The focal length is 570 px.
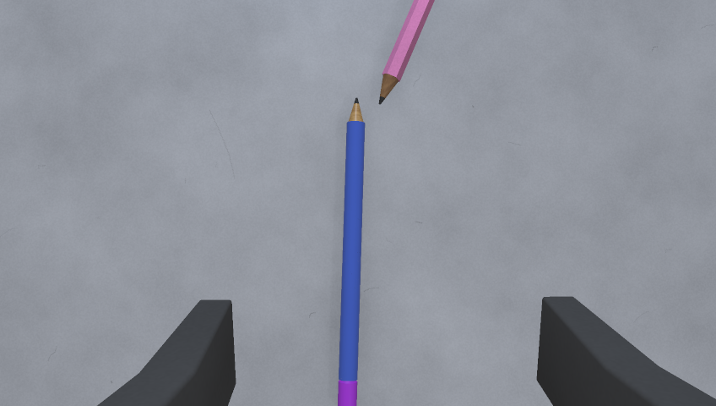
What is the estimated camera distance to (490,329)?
0.256 meters

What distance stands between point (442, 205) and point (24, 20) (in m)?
0.210

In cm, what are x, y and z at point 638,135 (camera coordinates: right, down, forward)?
(13.1, -3.1, 26.6)

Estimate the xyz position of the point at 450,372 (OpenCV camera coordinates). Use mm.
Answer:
(41, 75, 254)

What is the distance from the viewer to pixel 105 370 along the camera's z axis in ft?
0.818

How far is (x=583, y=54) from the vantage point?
0.881 ft

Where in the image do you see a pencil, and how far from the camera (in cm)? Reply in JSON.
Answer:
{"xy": [404, 46], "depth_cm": 25.8}

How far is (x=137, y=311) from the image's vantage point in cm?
25.2

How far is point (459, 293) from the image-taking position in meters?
0.257

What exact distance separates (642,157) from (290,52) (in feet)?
0.563

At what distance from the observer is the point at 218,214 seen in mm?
257

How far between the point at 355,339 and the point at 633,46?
0.619 ft

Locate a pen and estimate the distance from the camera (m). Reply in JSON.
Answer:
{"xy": [351, 259], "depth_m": 0.248}

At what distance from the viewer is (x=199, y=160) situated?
0.259 metres

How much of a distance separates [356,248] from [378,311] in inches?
1.22

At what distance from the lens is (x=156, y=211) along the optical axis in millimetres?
256
